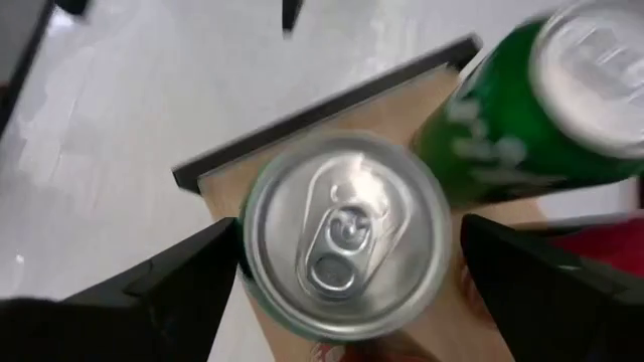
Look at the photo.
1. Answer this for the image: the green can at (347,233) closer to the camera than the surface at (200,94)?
Yes
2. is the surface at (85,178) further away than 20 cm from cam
Yes
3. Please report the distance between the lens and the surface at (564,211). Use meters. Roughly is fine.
0.37 m
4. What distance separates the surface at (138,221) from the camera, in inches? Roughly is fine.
14 in
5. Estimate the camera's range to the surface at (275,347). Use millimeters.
198 mm
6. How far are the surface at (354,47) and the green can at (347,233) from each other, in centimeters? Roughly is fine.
37 cm
